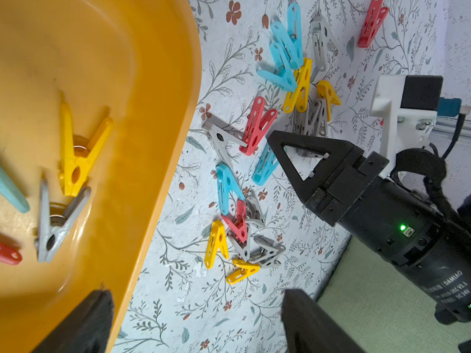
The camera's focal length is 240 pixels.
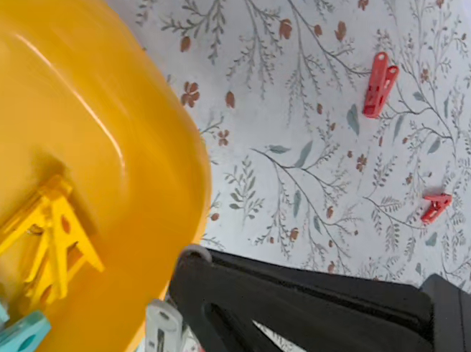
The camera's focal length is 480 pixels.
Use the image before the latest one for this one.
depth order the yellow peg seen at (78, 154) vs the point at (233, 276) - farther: point at (233, 276)
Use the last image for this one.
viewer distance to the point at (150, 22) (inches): 11.6
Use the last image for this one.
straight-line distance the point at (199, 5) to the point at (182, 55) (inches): 1.3
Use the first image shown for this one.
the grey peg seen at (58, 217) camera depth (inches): 5.9
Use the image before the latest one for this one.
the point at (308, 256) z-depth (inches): 19.7
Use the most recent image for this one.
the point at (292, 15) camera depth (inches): 15.4
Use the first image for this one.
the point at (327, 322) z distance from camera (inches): 3.0
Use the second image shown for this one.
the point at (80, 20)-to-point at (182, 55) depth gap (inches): 4.3
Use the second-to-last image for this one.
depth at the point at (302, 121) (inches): 12.2
